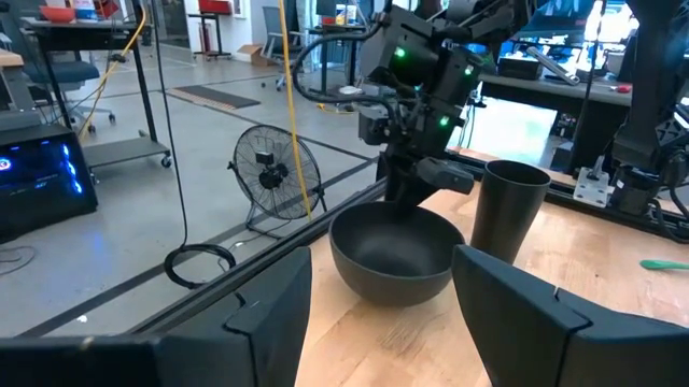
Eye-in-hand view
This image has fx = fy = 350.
Question: Okay, how far behind the surface at x=576, y=102 does the surface at x=155, y=187 sit in centimeters?
Answer: Approx. 150.8 cm.

Question: For this image, is the camera closer to the surface at x=467, y=272 or not, when compared with the surface at x=500, y=76? True or false?
Answer: True.

Question: Guess how far the surface at x=23, y=282 is from the lens. (Unit: centimeters)
Answer: Approx. 157.4 cm.

Question: how about the surface at x=112, y=180, is it farther than 470 cm from the camera
True or false?
Answer: False.

